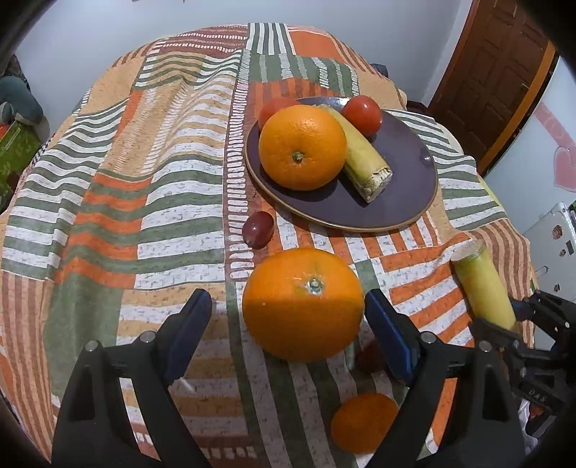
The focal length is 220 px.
The spot at pixel x=442, y=111 is at a depth of 143.6 centimetres.
The distance between the lens and the spot at pixel x=384, y=303 is 9.3 centimetres.
From the camera's viewpoint, the closer of the spot at pixel x=136, y=118 and the spot at pixel x=194, y=62 is the spot at pixel x=136, y=118.
Of the spot at pixel x=205, y=153 and the spot at pixel x=343, y=324, the one nearer the lens is the spot at pixel x=343, y=324.
Straight-line distance, the spot at pixel x=384, y=303 to the spot at pixel x=205, y=153: 19.0 centimetres.
The distance between the camera and the spot at pixel x=401, y=81 comes out to 136.9 centimetres.
